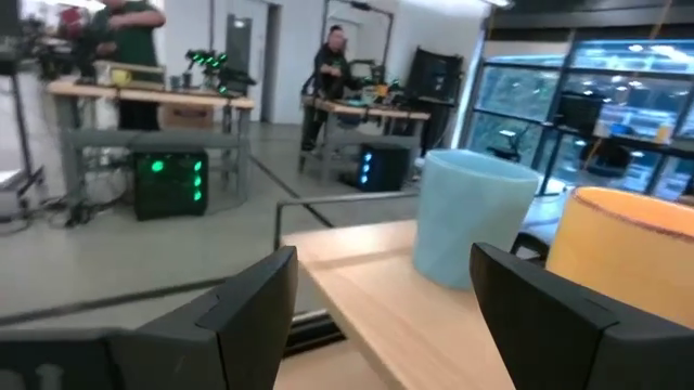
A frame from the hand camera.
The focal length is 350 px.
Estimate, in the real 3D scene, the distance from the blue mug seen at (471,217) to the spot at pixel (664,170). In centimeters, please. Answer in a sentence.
From the blue mug seen at (471,217) to the spot at pixel (664,170) it is 457.7 centimeters.
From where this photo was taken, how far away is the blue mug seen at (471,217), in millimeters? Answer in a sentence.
From where the picture was taken, the blue mug seen at (471,217) is about 257 millimeters away.
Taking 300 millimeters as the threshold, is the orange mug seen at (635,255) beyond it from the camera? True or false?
False.
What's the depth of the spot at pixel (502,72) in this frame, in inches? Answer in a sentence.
The camera sees the spot at pixel (502,72) at a depth of 192.7 inches.
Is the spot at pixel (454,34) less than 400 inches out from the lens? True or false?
True.
